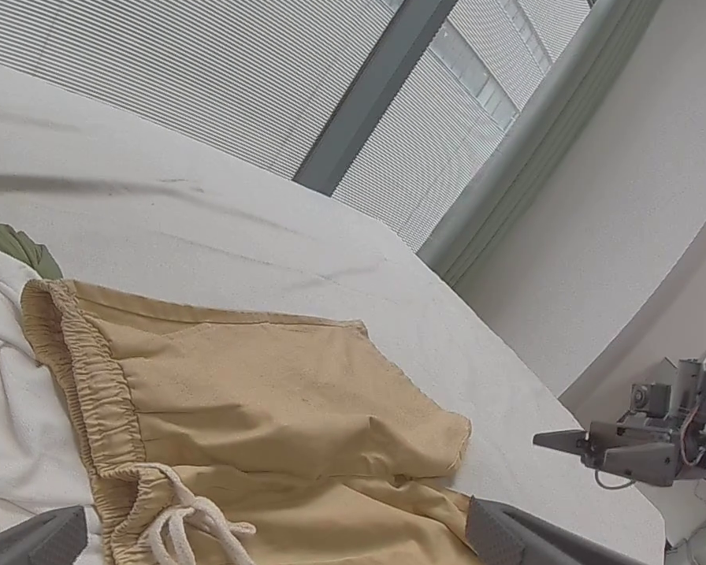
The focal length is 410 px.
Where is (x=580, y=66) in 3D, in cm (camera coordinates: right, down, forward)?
(109.7, -100.0, 172.6)

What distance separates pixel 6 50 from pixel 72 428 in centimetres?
111.9

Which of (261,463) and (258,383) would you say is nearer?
(261,463)

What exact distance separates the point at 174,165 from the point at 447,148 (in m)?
1.30

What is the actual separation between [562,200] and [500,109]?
58.9 centimetres

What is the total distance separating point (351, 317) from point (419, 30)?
1.17 m

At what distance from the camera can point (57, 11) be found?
0.76 meters

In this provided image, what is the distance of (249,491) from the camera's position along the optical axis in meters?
0.23

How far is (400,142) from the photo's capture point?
1595mm

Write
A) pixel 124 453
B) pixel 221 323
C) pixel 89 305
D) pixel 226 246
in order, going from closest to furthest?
pixel 124 453, pixel 89 305, pixel 221 323, pixel 226 246

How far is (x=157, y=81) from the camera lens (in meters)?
1.03

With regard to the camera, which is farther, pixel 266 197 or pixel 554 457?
pixel 266 197

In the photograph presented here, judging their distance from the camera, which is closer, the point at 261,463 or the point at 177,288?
the point at 261,463

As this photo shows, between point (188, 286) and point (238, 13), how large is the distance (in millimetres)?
1036

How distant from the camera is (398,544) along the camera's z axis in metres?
0.30

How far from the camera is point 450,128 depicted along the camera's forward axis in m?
1.69

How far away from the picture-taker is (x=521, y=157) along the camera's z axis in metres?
1.87

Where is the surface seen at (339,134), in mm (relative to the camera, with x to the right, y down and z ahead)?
(-39, -544, 1469)

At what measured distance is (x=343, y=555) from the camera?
0.866 ft

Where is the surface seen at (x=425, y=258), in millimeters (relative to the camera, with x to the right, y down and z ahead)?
(347, -118, 1985)

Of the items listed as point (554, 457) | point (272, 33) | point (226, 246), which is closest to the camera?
point (226, 246)

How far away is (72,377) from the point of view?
19.4cm

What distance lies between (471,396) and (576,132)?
1872 mm
